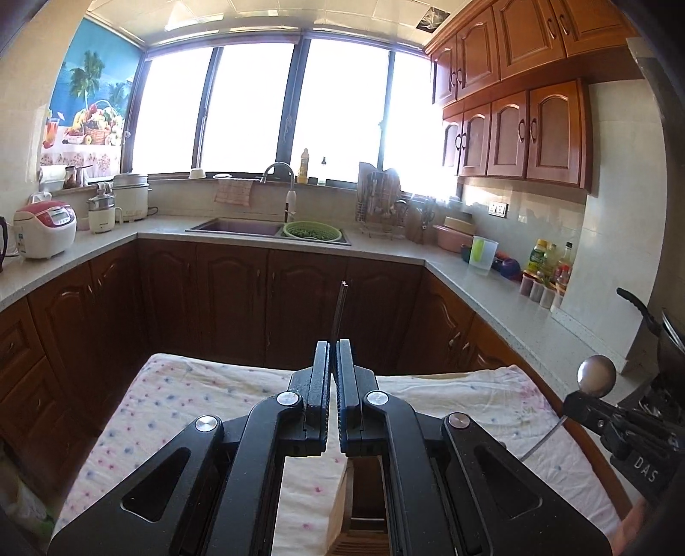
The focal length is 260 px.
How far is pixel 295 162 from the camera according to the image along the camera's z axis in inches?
64.11

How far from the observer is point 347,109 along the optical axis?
5.087ft

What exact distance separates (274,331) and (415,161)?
1477mm

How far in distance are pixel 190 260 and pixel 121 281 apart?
37.6 cm

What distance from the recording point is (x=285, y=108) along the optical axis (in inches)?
59.86

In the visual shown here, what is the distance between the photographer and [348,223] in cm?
160.9

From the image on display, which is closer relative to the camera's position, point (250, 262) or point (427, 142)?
point (250, 262)

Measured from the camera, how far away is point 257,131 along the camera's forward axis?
62.31 inches

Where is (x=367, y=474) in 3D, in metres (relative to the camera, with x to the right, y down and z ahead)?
(0.028, 0.144, 0.157)

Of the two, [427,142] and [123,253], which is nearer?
[123,253]

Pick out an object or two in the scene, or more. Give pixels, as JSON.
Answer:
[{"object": "fork", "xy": [339, 309]}]

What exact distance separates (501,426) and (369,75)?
2.06 metres

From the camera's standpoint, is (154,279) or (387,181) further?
(387,181)

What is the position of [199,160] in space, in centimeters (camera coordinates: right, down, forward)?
(-94.1, -86.9, 160.1)

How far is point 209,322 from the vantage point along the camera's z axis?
123.5 cm

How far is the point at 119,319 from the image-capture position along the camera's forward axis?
954 millimetres

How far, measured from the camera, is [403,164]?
5.562 feet

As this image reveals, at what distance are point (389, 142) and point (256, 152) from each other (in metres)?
0.93
